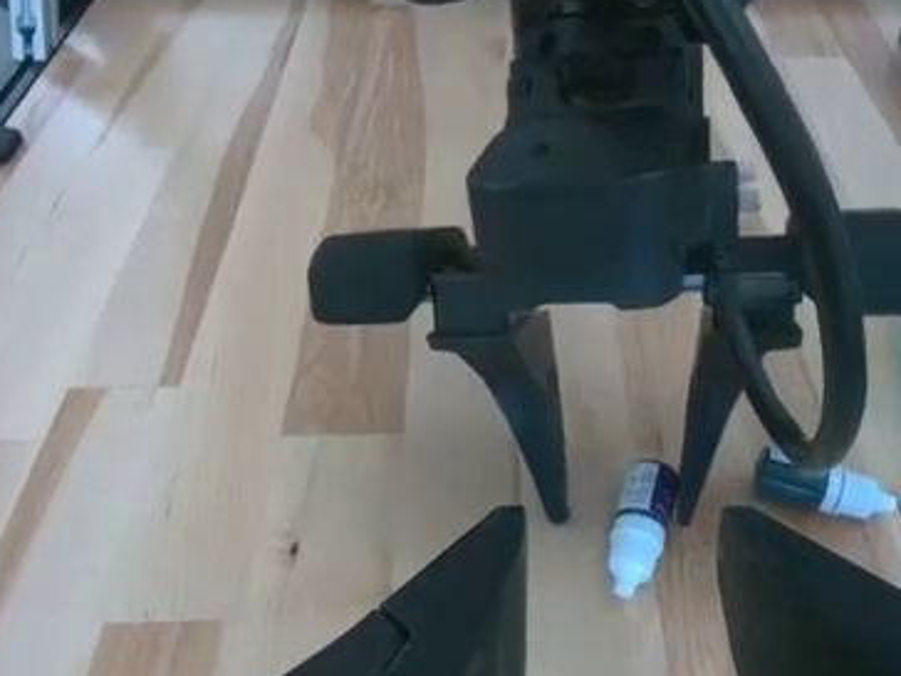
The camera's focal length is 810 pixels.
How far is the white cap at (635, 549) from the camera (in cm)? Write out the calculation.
Real size: about 2.7 cm
Edges: (631, 599), (639, 515)
Size in pixels = sqrt((639 - 631)^2 + (599 - 515)^2) = 84 px
Distance from the camera = focal length * real size / size in pixels = 810 * 2.7 / 84 = 26.0 cm
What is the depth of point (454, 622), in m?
0.072
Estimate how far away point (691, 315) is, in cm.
35.3
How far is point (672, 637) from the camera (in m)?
0.256
